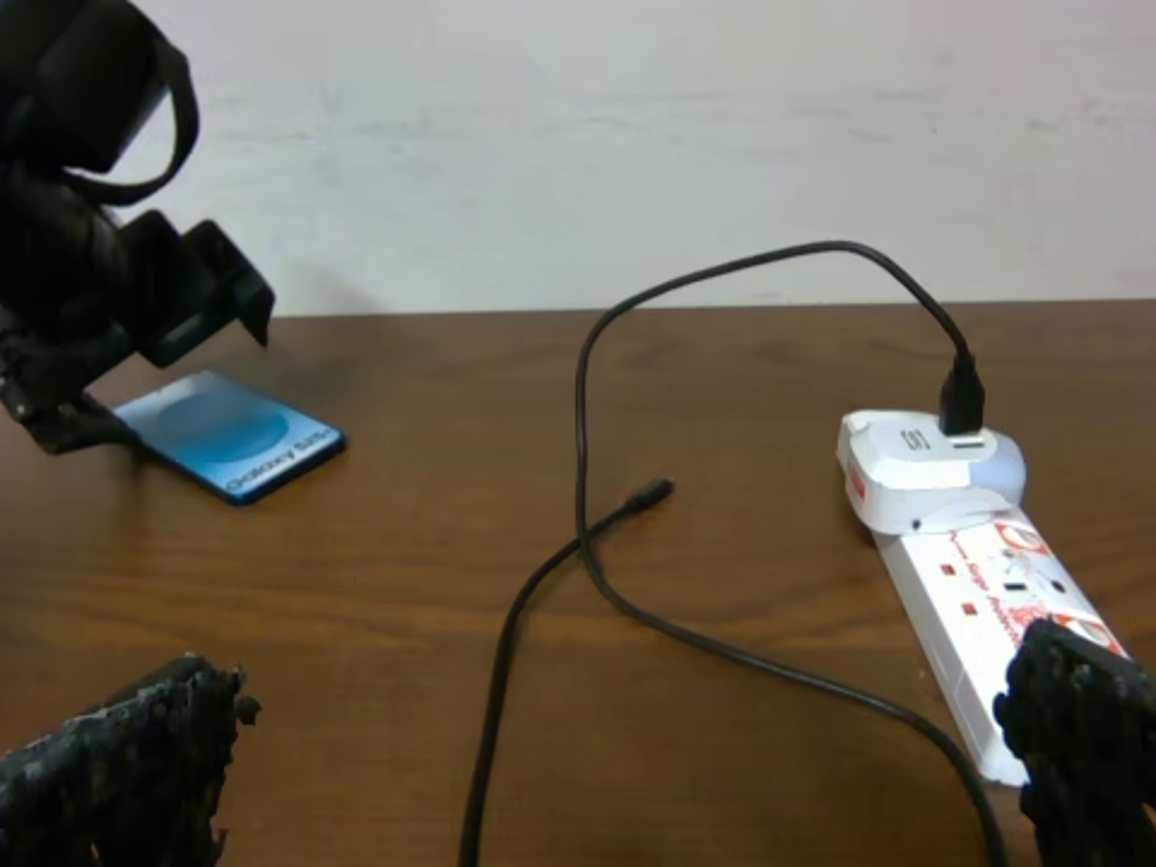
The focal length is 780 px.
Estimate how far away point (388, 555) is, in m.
0.374
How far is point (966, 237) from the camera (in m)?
0.573
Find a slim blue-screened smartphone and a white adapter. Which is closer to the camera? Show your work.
Slim blue-screened smartphone: pixel (244, 444), depth ≈ 43.8 cm
White adapter: pixel (933, 480), depth ≈ 32.6 cm
Comparison: 32.6 < 43.8
Closer to the camera: white adapter
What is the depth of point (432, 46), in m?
0.519
